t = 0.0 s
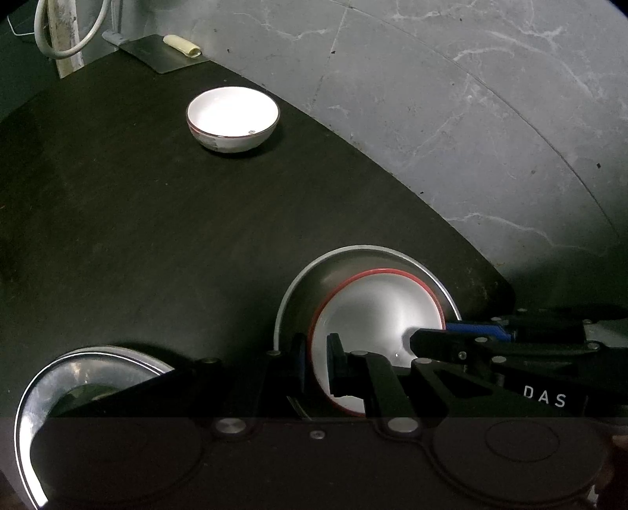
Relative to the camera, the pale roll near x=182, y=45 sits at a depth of 31 cm.
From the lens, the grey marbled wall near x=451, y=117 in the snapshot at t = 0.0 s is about 22 cm away.
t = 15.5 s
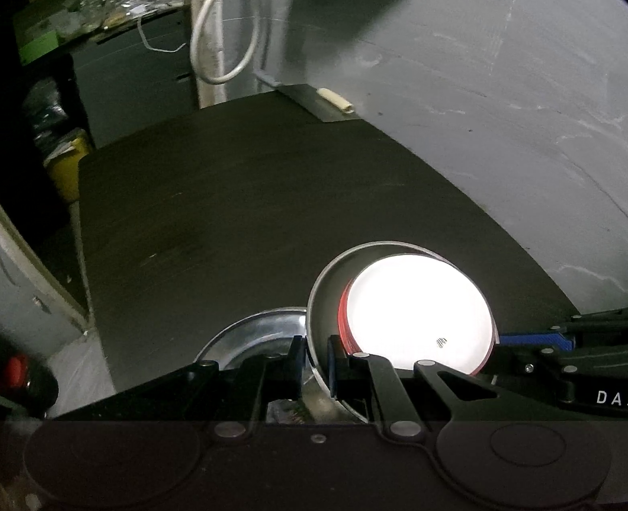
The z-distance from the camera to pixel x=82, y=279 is 103 cm.
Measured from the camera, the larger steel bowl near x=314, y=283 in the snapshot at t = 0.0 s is 17 cm away.
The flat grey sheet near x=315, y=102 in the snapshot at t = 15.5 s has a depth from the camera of 52 cm.
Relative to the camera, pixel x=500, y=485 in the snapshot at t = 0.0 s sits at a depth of 3 cm.
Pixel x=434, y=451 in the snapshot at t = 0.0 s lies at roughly 5 cm from the camera.
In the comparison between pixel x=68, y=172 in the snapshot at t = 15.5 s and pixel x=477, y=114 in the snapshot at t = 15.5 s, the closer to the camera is pixel x=477, y=114 in the snapshot at t = 15.5 s.
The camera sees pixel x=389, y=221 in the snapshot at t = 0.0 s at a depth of 27 cm.
